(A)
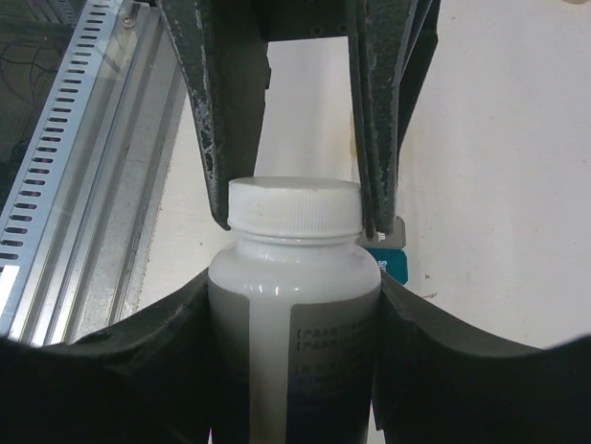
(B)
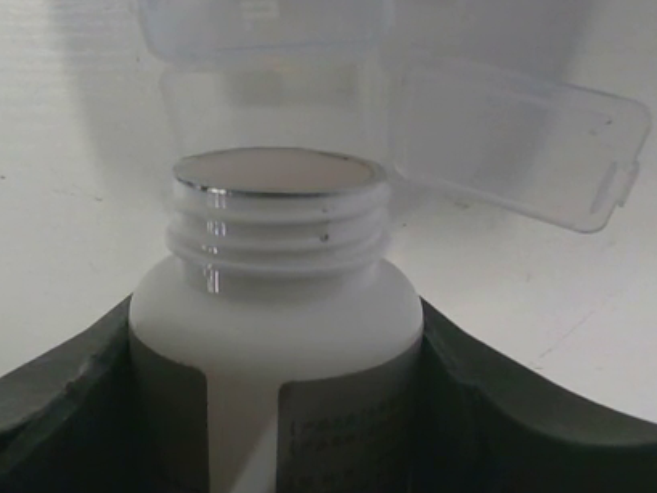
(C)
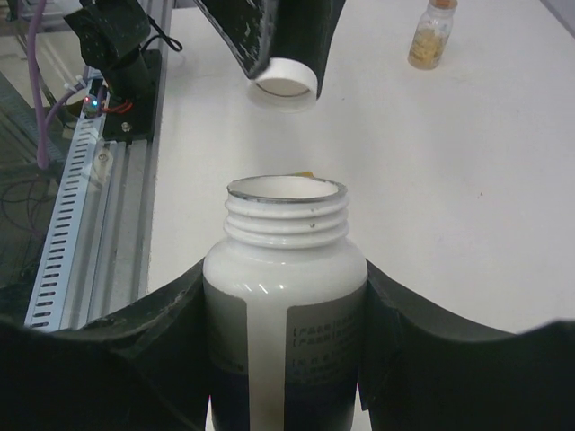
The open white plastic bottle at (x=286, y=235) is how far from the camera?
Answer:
Somewhere near 8.9 centimeters.
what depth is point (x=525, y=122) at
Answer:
Approximately 50.1 centimeters.
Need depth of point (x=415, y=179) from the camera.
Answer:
45.0 centimeters or so.
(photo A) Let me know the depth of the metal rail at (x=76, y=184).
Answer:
It's about 32.3 centimeters away.
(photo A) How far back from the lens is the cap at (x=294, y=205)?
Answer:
9.0 centimeters from the camera.
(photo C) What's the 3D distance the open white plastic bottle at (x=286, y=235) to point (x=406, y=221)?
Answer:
About 35.8 centimeters apart.
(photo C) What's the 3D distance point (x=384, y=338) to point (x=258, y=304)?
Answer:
About 3.2 centimeters apart.
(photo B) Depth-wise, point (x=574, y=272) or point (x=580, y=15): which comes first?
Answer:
Point (x=580, y=15) is the nearer one.
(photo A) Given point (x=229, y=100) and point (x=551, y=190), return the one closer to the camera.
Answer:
Point (x=229, y=100) is nearer.
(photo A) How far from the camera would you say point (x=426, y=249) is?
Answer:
Depth: 32.0 centimeters.
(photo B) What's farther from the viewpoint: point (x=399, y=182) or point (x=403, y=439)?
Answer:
The more distant is point (x=399, y=182).
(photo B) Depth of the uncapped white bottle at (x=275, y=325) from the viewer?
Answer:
The uncapped white bottle at (x=275, y=325) sits about 9.1 centimeters away.
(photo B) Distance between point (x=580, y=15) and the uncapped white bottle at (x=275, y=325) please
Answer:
8.6 centimeters or so.
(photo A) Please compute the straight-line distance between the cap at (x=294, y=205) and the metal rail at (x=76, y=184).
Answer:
About 30.2 centimeters apart.
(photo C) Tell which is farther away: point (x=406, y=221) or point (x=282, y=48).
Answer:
Point (x=406, y=221), it's more distant.
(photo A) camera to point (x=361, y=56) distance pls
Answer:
Its depth is about 8.7 centimeters.
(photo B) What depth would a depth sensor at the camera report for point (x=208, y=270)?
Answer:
Around 9.4 centimeters.
